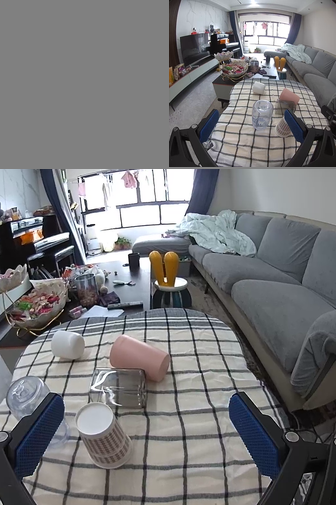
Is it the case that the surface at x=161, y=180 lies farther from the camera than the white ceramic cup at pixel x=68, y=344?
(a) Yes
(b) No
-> (a)
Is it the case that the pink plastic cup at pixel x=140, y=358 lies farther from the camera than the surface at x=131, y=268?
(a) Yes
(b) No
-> (b)
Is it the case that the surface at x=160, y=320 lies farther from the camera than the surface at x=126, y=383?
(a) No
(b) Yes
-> (b)
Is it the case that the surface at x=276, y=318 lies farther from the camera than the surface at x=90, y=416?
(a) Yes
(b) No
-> (a)
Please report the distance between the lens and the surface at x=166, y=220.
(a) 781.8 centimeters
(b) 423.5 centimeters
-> (b)
